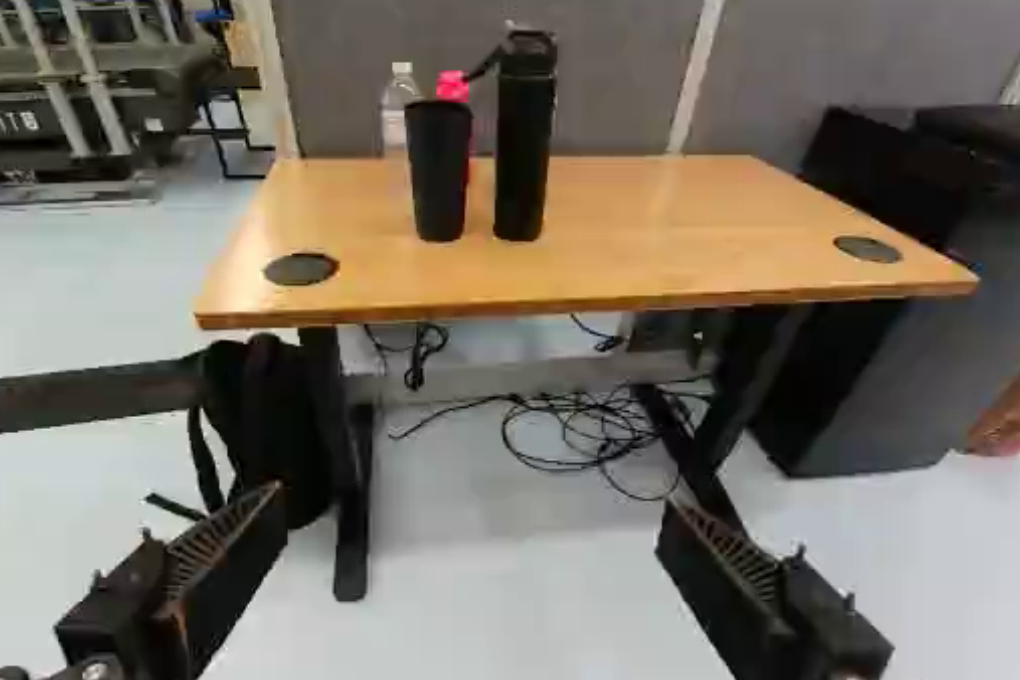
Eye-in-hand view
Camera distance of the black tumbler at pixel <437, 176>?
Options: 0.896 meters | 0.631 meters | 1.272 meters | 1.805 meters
0.631 meters
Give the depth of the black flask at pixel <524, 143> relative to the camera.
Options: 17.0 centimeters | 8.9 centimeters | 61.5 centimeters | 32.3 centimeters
61.5 centimeters
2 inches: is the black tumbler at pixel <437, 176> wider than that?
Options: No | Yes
Yes
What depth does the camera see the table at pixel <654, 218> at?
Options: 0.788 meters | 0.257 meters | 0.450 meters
0.788 meters
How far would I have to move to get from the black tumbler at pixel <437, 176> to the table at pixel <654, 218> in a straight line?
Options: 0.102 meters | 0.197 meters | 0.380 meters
0.380 meters
